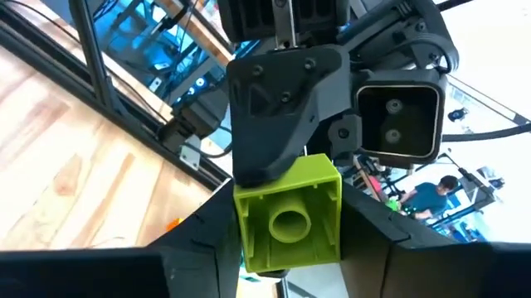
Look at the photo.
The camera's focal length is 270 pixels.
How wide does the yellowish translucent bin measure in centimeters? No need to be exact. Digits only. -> 3
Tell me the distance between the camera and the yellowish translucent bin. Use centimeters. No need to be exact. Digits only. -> 8
